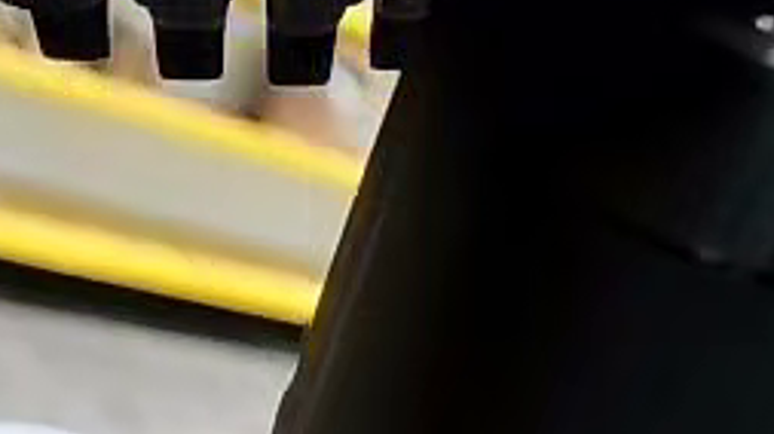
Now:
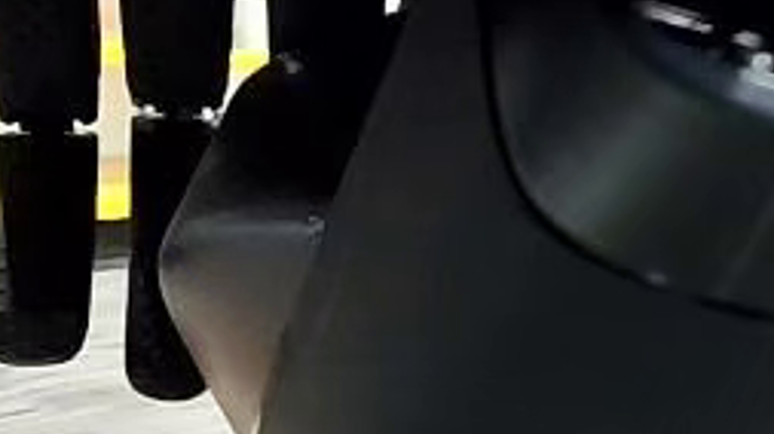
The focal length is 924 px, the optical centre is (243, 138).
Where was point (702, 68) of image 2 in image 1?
on the gripper
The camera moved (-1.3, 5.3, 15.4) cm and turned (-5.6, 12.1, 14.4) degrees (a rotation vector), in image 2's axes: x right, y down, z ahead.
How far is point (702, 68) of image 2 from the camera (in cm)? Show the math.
Same point in image 1: it moves with the camera, so can't triangulate
Depth by eye ≈ 5.6 cm
